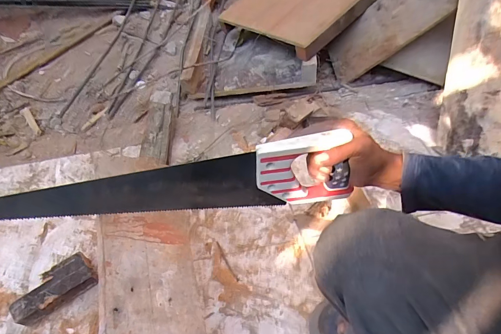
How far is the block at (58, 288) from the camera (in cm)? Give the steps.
Edge pixels: (11, 317), (91, 264)
True size ~ 19.9 cm
Size in pixels = sqrt((91 - 11)**2 + (317 - 264)**2) = 96 px
Focal length ~ 310 px
Distance = focal length * true size / size in pixels = 310 * 19.9 / 96 = 64.3 cm
